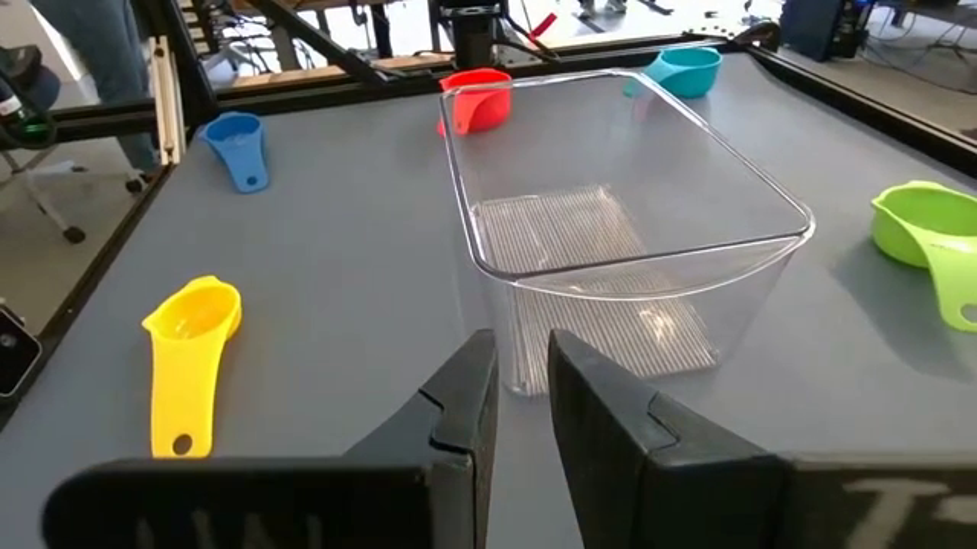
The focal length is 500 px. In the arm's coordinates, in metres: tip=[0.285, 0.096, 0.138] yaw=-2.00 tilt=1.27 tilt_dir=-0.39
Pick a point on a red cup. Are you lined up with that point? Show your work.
Red cup: at (483, 105)
Going straight down, the gripper lands: below the picture
Offset right in the picture ~ -0.020 m
Offset up in the picture ~ 0.318 m
Picture right, in the arm's axes = (cos(yaw), sin(yaw)) = (cos(-2.00), sin(-2.00)) = (-0.416, -0.909)
Picture up, in the arm's axes = (-sin(yaw), cos(yaw)) = (0.909, -0.416)
Move = offset right * picture right + offset up * picture up = -0.020 * (-0.416, -0.909) + 0.318 * (0.909, -0.416) = (0.297, -0.114) m
Goal = tip + move = (0.285, 0.096) + (0.297, -0.114) = (0.582, -0.018) m
Length of the move = sqrt(0.297**2 + (-0.114)**2) = 0.318 m
Lined up (within 0.02 m)? 0.318 >= 0.02, so no
